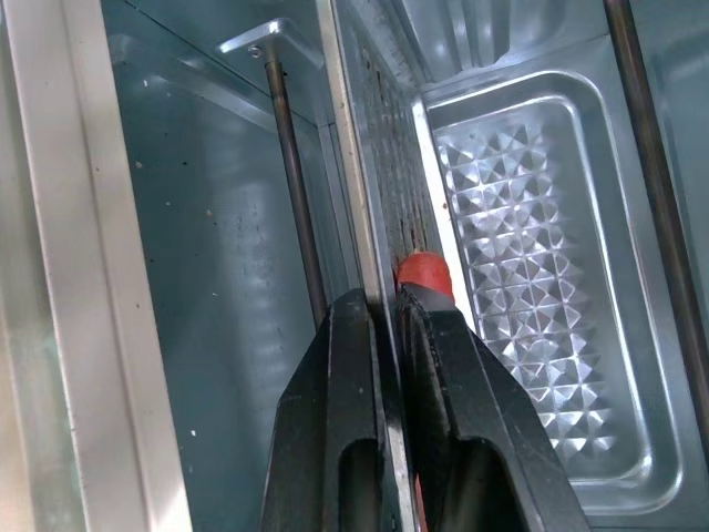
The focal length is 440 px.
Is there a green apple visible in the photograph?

No, there is no green apple visible in the photograph.

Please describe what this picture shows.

The picture shows a close view down into shiny grey compartments with dark rods, one of which has a raised diamond-like pattern on its base, with black gripper fingers and a small red object near the centre.

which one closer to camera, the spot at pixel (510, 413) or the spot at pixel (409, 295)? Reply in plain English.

Of the spot at pixel (510, 413) and the spot at pixel (409, 295), the camera is closer to the spot at pixel (510, 413).

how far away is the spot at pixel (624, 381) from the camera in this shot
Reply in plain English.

The depth of the spot at pixel (624, 381) is 26.5 centimetres.

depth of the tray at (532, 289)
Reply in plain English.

The camera is separated from the tray at (532, 289) by 28.1 centimetres.

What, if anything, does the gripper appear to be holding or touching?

The gripper's black fingers appear to straddle the thin upright divider between the compartments, with a red, rounded object at the tip of the right finger.

